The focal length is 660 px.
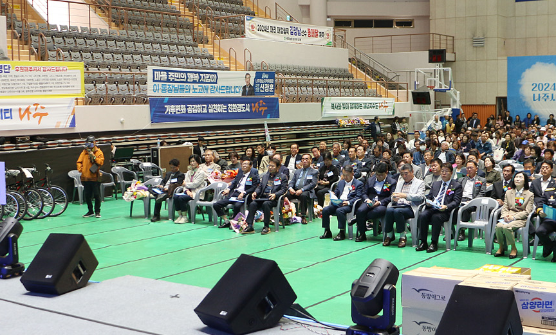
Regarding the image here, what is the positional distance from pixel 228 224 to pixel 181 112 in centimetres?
606

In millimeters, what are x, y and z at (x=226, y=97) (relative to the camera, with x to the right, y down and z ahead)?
(-1374, -1846, 17275)

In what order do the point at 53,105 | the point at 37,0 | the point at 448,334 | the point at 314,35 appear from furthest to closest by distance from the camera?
the point at 314,35, the point at 37,0, the point at 53,105, the point at 448,334

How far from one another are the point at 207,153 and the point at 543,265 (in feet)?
19.5

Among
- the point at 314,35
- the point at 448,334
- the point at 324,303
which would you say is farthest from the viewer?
the point at 314,35

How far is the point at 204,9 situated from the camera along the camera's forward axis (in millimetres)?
23795

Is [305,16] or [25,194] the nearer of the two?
[25,194]

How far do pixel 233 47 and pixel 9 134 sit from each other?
9.84 meters

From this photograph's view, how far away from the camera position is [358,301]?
165 inches

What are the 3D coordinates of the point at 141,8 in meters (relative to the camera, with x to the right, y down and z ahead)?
(-4.43, -5.19, 21.18)

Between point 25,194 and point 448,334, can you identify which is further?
point 25,194

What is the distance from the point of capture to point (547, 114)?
1052 inches

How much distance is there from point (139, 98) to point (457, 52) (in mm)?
16957

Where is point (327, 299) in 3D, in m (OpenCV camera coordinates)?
(0.46, 1.26, 6.27)

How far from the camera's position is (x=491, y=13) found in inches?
1085

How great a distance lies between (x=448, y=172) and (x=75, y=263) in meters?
5.40

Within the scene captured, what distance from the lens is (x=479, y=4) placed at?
27.7 meters

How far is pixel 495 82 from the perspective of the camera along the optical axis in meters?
27.7

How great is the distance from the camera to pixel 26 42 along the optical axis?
1589cm

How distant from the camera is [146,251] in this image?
856 cm

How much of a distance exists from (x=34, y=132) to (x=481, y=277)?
1085 centimetres

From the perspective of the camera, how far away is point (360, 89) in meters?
24.1
